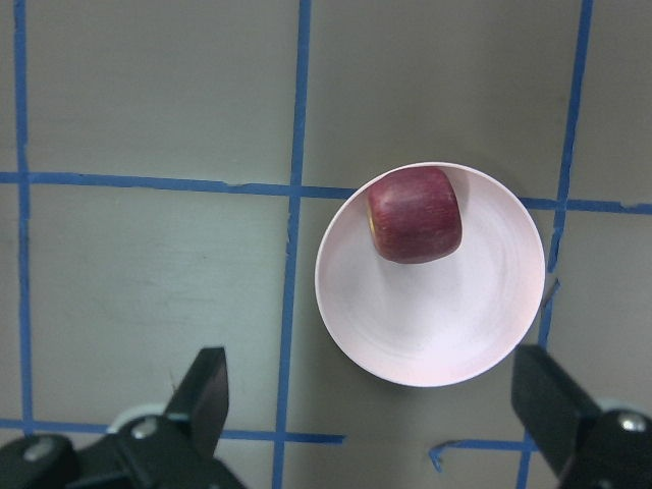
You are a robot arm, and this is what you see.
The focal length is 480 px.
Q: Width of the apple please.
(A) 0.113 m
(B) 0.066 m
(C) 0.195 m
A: B
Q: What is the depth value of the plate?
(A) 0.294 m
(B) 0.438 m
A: B
